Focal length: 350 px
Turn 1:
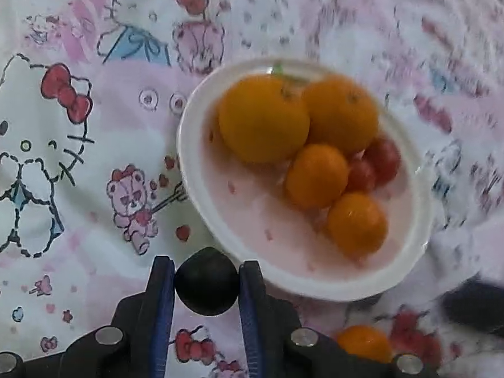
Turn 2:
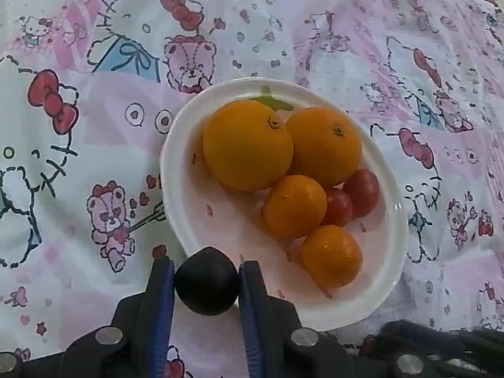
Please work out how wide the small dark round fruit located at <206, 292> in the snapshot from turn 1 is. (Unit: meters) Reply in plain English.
It's about 0.021 m across.

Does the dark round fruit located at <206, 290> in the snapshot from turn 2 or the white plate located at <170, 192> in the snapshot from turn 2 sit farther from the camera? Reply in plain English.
The white plate is the farther one.

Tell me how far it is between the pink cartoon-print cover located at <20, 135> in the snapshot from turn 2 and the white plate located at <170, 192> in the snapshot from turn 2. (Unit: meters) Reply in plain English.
My estimate is 0.102 m.

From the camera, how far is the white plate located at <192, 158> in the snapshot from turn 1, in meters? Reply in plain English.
About 0.212 m.

